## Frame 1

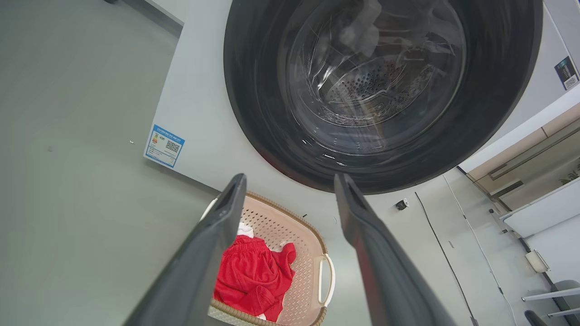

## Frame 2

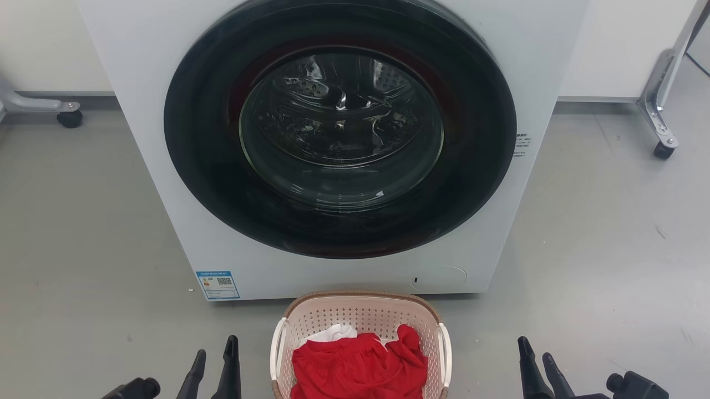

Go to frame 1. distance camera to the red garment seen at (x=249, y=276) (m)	0.461
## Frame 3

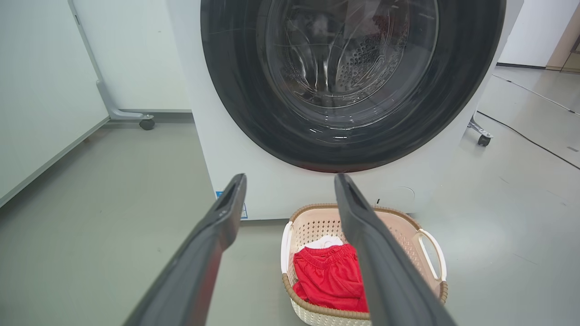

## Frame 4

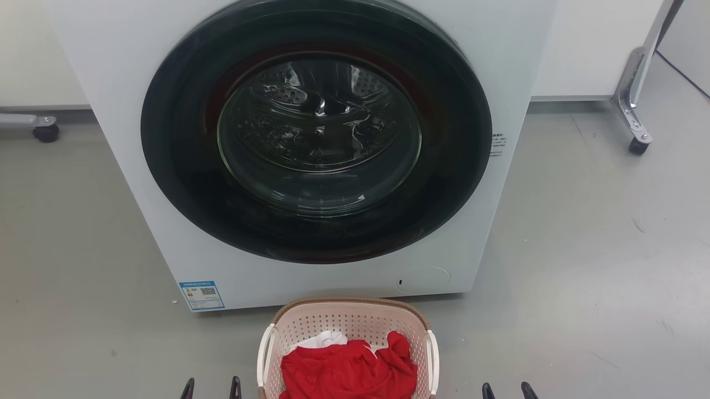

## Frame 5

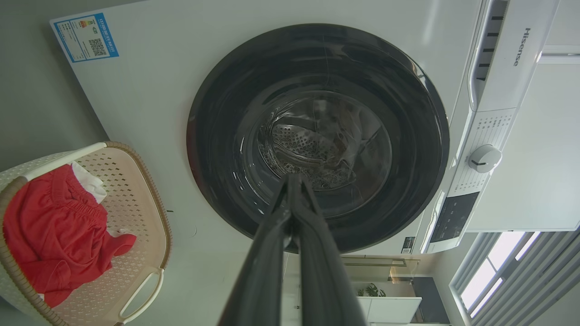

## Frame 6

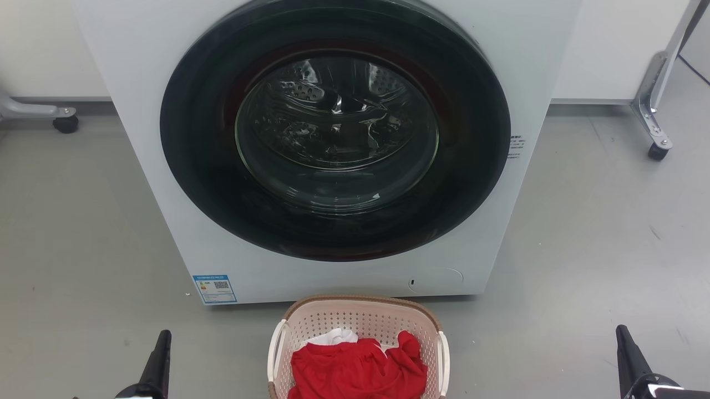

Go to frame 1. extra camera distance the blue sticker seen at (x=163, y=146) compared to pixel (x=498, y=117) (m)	0.143
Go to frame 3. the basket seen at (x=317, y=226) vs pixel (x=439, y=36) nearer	pixel (x=439, y=36)
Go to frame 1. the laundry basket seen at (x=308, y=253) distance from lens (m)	0.541
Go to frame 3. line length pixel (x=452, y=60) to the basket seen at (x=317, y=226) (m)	0.430
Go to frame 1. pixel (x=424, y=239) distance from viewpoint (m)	1.319
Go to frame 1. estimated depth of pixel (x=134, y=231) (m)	0.448
